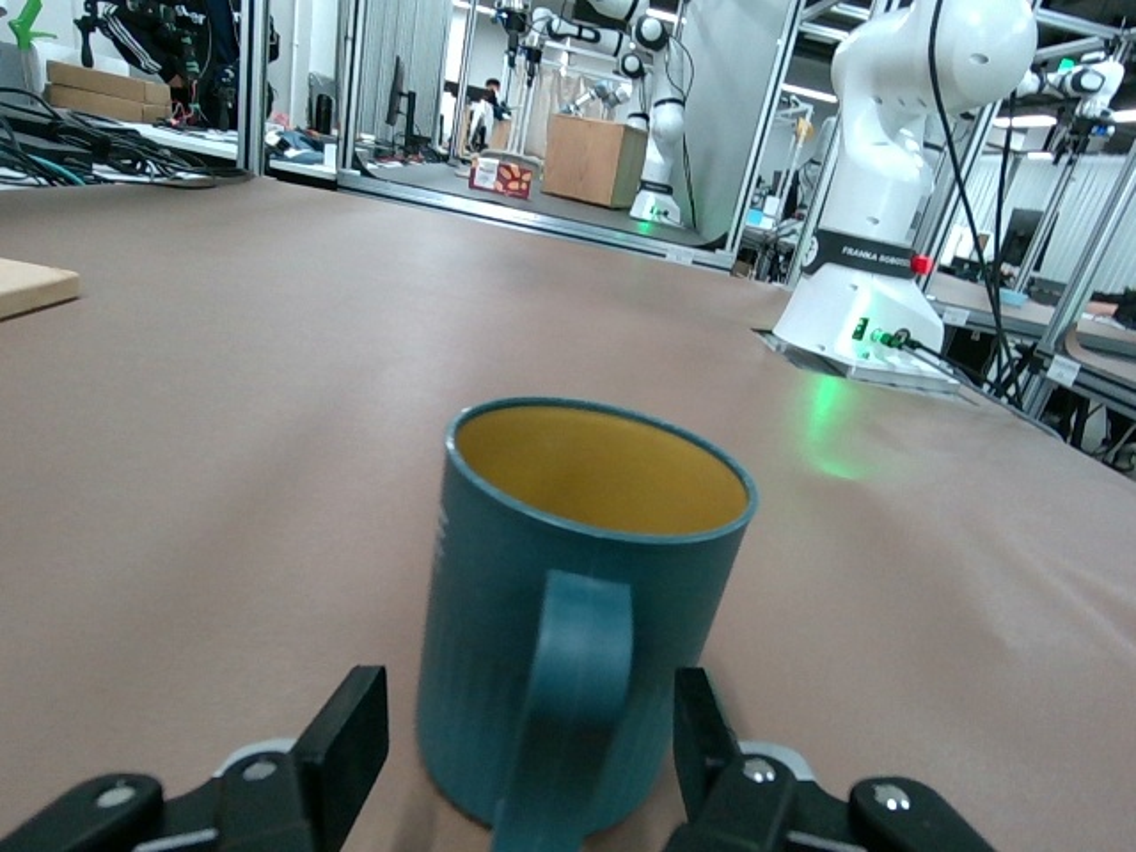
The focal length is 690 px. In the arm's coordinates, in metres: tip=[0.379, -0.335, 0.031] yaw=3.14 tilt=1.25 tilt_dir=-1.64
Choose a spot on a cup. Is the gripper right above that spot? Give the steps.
Cup: at (480, 604)
Spot straight below the gripper: (504, 818)
Error right in the image: about -0.015 m
Error up in the image: about -0.002 m
Image right, in the arm's axes = (cos(yaw), sin(yaw)) = (cos(3.14), sin(3.14)) = (-1.000, 0.002)
Image up, in the arm's axes = (-sin(yaw), cos(yaw)) = (-0.002, -1.000)
Move = error right * image right + error up * image up = -0.015 * (-1.000, 0.002) + (-0.002) * (-0.002, -1.000) = (0.015, 0.002) m
New position = tip + move = (0.379, -0.335) + (0.015, 0.002) = (0.394, -0.333) m
Length of the move = sqrt(0.015^2 + 0.002^2) = 0.015 m
Lined up (within 0.02 m)? 0.015 < 0.02, so yes
